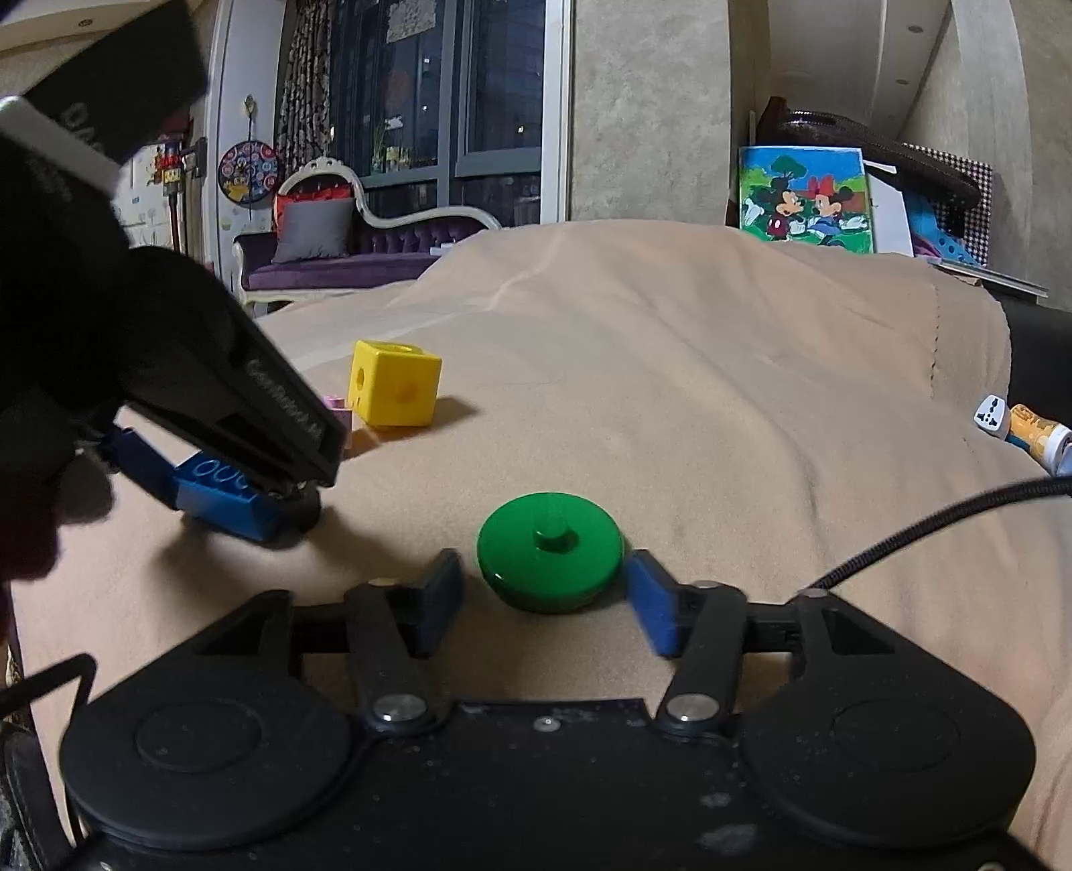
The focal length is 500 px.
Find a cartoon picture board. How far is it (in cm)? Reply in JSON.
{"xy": [805, 195], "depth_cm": 70.5}
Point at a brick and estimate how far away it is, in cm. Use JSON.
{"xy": [215, 500], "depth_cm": 16.4}
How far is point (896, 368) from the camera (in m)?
0.41
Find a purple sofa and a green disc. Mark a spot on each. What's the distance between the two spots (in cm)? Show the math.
Purple sofa: pixel (349, 262), depth ~ 172.3 cm
Green disc: pixel (550, 560), depth ~ 13.6 cm
Offset across the image ~ 106.4 cm
Depth offset = 172.3 - 13.6 = 158.7 cm
Total distance = sqrt(offset across the image**2 + depth offset**2) = sqrt(106.4**2 + 158.7**2) = 191.1 cm
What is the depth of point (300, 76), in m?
1.84
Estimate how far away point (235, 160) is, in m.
1.83
